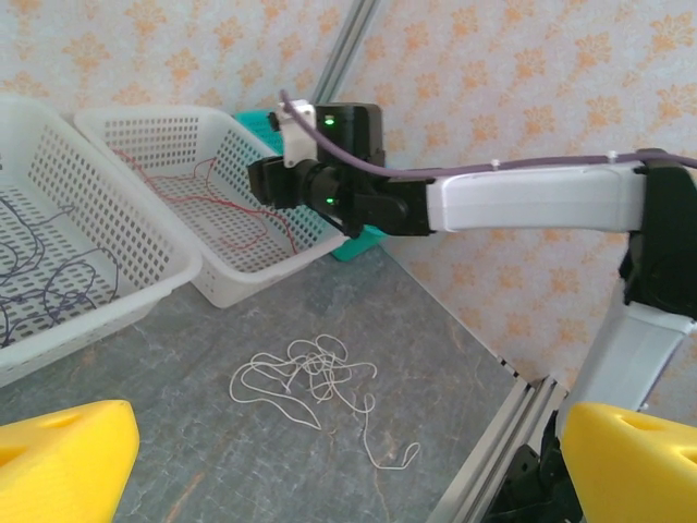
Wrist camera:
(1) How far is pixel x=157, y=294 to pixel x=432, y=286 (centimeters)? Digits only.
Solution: 62.4
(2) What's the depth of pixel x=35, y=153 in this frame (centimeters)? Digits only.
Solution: 53.8
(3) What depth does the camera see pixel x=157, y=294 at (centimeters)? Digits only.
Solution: 40.5
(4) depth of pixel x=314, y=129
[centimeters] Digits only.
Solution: 44.2
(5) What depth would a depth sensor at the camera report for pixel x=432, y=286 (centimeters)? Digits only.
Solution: 90.9
